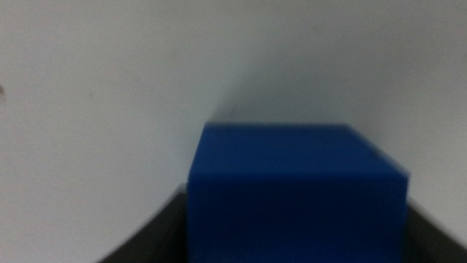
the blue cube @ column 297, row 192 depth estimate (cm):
9.4
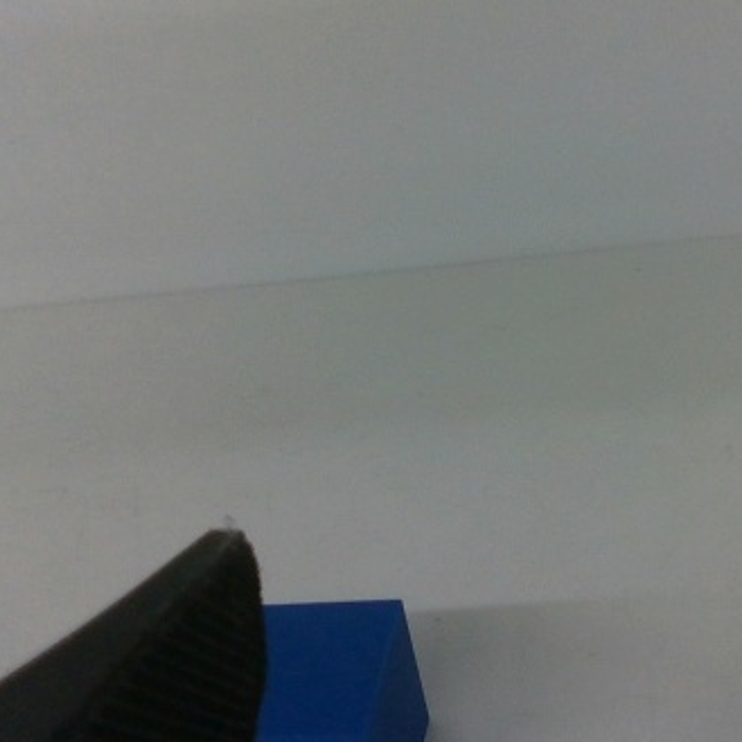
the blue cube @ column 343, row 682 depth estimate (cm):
27.8
